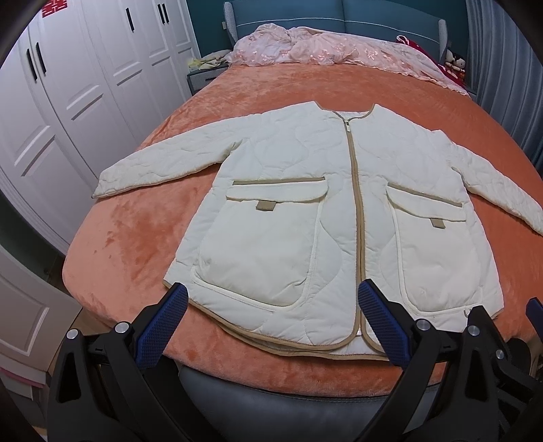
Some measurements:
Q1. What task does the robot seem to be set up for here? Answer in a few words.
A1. Folding a piece of clothing

Q2. At what distance from the camera does the orange bedspread located at (x=118, y=245) appear (cm)? Use a full sentence.
A2. The range from the camera to the orange bedspread located at (x=118, y=245) is 31.9 centimetres.

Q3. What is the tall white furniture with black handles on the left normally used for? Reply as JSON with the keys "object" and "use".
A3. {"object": "wardrobe", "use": "storing clothes"}

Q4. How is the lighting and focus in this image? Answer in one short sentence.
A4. The scene is evenly and brightly lit, and mostly in clear focus.

Q5. camera distance: the spot at (x=210, y=338) less than the crumpled pink quilt located at (x=322, y=51)? Yes or no?
A5. Yes

